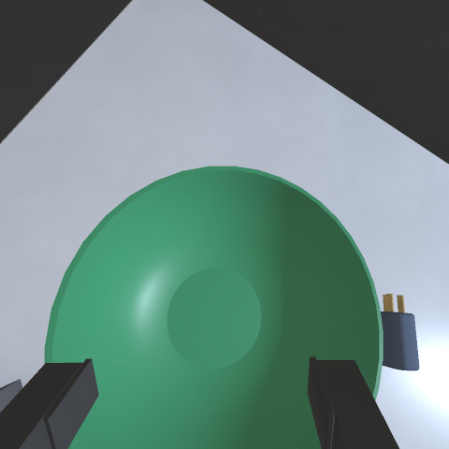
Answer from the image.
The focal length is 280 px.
(1) Identify the one nearer the gripper fingertips: the plug located at (x=398, y=336) or the bowl located at (x=213, y=313).
Solution: the bowl
(2) Tell me the gap between the fingertips and the spot at (x=198, y=160). Report lengths in cm.
Solution: 19.7 centimeters
(3) what's the forward distance to the spot at (x=337, y=210) from the fingertips along the approach axis
Report lengths in cm.
Solution: 21.0 centimeters
(4) How far am I from the spot at (x=437, y=252), measured at the fingertips, in cm?
Solution: 33.2 centimeters
